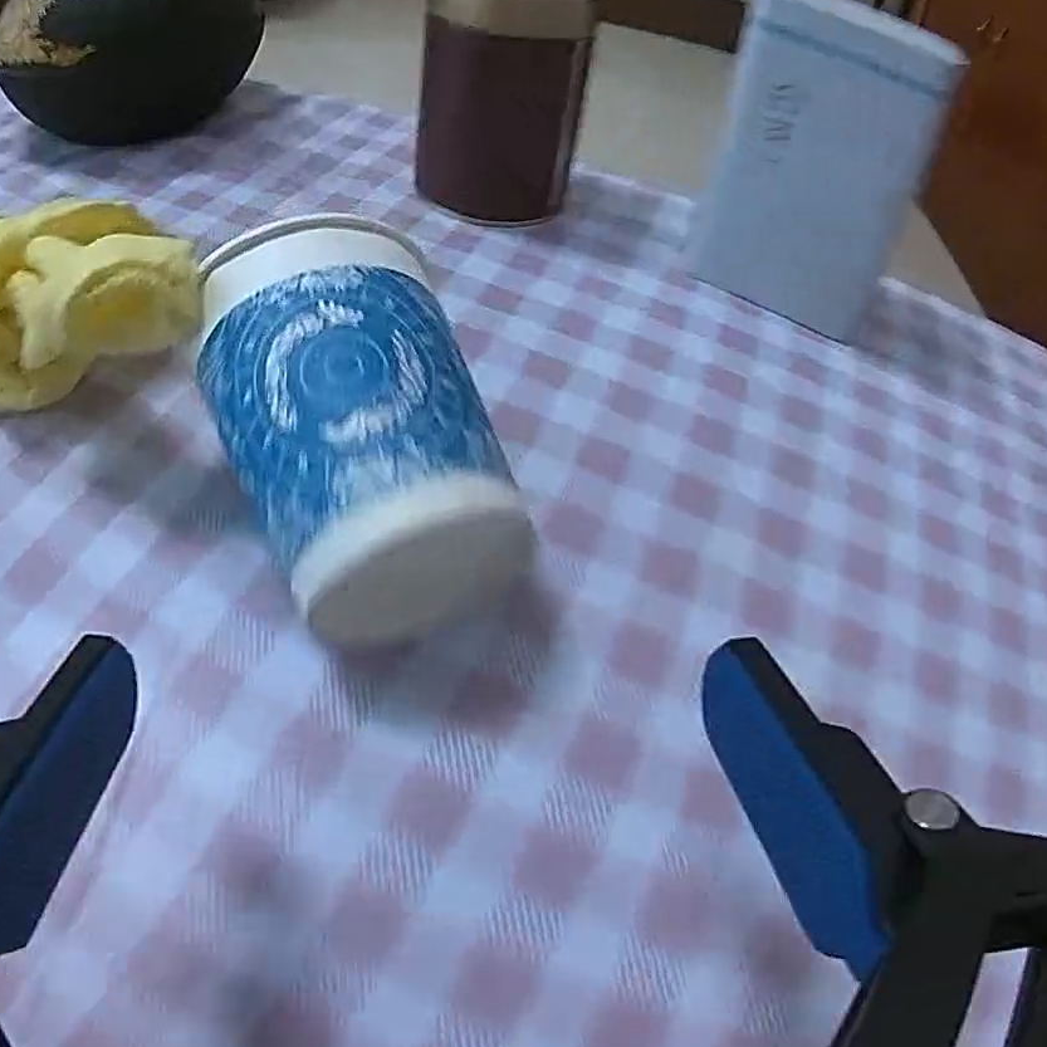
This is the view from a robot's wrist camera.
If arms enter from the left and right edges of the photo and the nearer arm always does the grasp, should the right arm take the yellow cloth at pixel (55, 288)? no
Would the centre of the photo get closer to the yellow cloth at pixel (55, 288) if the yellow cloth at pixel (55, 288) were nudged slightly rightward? yes
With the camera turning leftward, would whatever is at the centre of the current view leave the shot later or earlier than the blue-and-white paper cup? earlier
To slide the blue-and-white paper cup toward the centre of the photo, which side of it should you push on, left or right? left
